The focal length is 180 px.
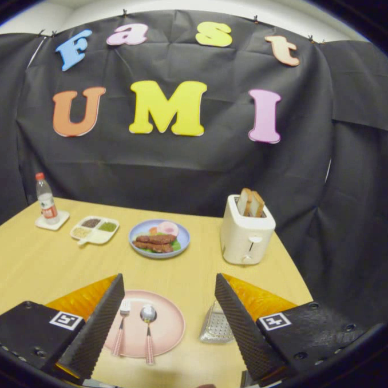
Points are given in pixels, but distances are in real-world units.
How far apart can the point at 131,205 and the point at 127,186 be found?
10.7 centimetres

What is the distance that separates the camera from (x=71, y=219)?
0.597m

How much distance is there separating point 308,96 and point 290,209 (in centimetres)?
72.3

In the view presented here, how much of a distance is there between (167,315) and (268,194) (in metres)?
0.776

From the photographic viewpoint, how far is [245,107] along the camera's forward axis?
719 millimetres

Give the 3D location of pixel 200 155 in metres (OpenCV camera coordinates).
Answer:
(0.031, -0.197, 0.794)

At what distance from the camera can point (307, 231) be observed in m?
0.937

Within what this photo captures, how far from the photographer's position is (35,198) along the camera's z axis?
78.3cm

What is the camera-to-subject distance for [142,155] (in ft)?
2.557

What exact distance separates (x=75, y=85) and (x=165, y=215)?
86.6 cm

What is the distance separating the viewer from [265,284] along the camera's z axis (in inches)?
16.71

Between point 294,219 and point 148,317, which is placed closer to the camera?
point 148,317

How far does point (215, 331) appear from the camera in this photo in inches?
10.22

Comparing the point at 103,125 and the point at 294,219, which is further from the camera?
the point at 294,219

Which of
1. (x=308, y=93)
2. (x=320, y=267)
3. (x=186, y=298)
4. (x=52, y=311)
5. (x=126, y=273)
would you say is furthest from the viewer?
(x=320, y=267)

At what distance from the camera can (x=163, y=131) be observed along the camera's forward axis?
74.8 cm

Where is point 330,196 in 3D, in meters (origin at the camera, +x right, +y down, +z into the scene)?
(0.739, 0.009, 0.787)

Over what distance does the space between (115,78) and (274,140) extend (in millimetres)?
818

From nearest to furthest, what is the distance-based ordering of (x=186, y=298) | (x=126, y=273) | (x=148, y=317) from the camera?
(x=148, y=317)
(x=186, y=298)
(x=126, y=273)

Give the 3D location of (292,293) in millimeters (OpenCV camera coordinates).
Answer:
(282, 309, 380)

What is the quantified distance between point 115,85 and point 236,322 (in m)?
0.947

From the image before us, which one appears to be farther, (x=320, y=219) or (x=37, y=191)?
(x=320, y=219)

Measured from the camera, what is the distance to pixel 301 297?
0.360m
